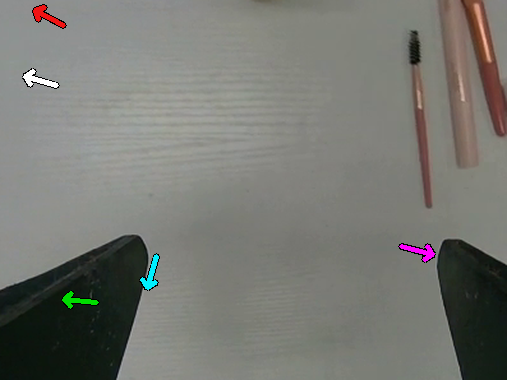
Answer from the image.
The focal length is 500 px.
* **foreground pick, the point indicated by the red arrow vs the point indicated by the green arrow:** The point indicated by the green arrow
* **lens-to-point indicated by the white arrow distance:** 12.3 inches
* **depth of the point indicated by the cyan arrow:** 12.6 inches
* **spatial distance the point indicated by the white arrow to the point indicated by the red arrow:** 1.5 inches
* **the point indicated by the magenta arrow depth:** 12.8 inches
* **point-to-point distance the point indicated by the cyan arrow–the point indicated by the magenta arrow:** 7.4 inches
